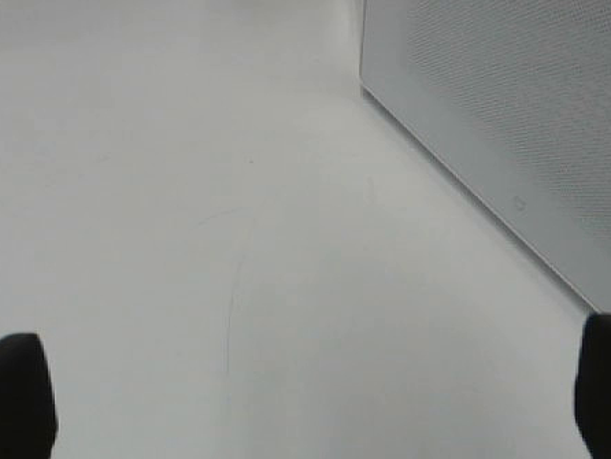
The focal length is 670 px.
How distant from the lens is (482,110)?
0.42 meters

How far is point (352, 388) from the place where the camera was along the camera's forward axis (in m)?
0.39

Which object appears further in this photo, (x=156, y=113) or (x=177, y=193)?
(x=156, y=113)

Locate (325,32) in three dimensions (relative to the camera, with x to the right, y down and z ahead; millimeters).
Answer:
(18, -179, 610)

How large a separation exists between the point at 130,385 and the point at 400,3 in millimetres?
300

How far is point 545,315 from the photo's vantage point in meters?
0.42

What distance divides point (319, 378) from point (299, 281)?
0.07 m

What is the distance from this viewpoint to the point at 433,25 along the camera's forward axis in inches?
17.08

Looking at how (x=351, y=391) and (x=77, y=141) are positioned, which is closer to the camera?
(x=351, y=391)

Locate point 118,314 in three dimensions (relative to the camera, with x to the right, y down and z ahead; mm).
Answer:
(-116, 53, 424)

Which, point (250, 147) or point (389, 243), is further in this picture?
point (250, 147)

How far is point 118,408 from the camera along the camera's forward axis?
38.4 centimetres

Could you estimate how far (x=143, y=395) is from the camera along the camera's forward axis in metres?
0.39

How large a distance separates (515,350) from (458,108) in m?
0.16

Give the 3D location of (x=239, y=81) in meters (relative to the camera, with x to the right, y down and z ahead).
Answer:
(-0.056, -0.124, 0.567)

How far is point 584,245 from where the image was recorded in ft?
1.29

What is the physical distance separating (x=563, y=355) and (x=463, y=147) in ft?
0.49

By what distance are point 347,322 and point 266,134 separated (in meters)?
0.18

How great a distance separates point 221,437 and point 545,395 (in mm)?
185

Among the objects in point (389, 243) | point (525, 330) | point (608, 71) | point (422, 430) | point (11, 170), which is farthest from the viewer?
point (11, 170)

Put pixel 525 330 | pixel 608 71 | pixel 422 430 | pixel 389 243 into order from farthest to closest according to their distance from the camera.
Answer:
1. pixel 389 243
2. pixel 525 330
3. pixel 422 430
4. pixel 608 71

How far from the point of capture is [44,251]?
0.46 meters

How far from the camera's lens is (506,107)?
15.85 inches
